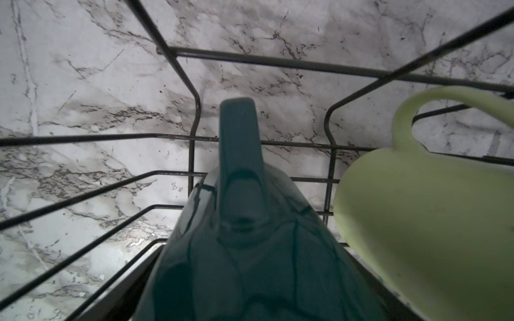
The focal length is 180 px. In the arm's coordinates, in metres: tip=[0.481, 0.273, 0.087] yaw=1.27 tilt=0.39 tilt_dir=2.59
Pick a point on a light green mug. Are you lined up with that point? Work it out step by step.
Light green mug: at (417, 222)
Where the gripper would land: (239, 205)
Error right in the image ≈ 0.077 m
Error up in the image ≈ 0.023 m, after correcting for the viewing angle (in raw pixels, the point is below the landing spot)
Image right, in the arm's axes = (cos(yaw), sin(yaw)) = (cos(1.27), sin(1.27)) = (0.296, 0.955)
Image up, in the arm's axes = (-sin(yaw), cos(yaw)) = (-0.955, 0.296)
Move = error right * image right + error up * image up = 0.077 * (0.296, 0.955) + 0.023 * (-0.955, 0.296) = (0.001, 0.080) m
New position = tip + move = (0.481, 0.273) + (0.001, 0.080) = (0.482, 0.353) m
Distance to move = sqrt(0.001^2 + 0.080^2) = 0.080 m
Lined up (within 0.02 m)? 0.080 >= 0.02, so no
